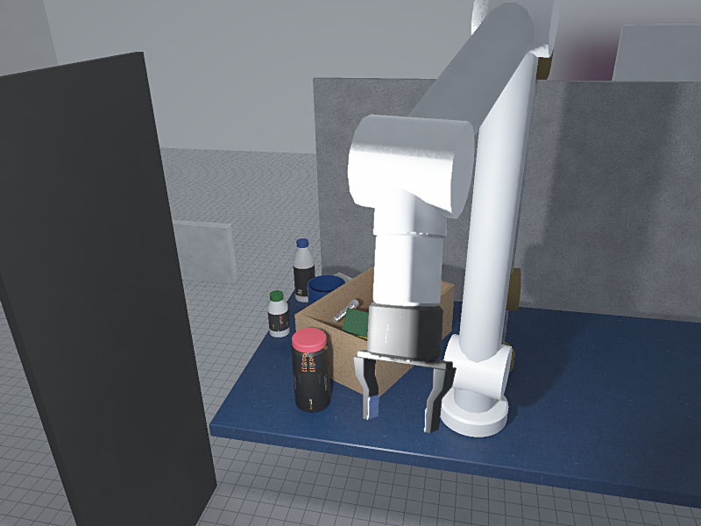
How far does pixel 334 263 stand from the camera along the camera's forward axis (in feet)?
5.774

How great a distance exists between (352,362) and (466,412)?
0.230m

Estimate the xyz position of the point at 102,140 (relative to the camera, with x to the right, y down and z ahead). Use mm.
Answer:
(-526, -260, 1182)

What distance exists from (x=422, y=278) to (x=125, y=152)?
0.976 meters

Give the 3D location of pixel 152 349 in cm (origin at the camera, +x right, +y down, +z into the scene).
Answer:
(-51.3, 22.3, 143.6)

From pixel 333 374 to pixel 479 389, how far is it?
0.307 metres

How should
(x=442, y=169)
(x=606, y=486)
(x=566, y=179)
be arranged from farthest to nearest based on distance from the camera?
(x=566, y=179) → (x=606, y=486) → (x=442, y=169)

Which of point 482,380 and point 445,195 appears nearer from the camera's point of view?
point 445,195

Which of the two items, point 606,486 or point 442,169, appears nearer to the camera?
point 442,169

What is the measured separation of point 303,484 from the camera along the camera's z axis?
1913mm

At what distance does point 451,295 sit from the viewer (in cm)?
122.4

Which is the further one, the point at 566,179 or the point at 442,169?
the point at 566,179

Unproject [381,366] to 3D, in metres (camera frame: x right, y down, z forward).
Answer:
(0.059, 0.195, 1.047)

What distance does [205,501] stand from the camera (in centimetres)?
183.0

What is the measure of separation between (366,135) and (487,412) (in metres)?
0.630

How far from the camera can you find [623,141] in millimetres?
1425

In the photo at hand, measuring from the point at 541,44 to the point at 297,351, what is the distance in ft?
2.016

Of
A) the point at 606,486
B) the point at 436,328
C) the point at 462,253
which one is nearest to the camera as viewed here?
the point at 436,328

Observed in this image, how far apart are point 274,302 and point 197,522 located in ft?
3.211

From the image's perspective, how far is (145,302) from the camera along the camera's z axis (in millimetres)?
1391

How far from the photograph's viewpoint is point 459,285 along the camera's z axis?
1700 millimetres

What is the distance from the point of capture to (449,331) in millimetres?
1264

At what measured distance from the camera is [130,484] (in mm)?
1389
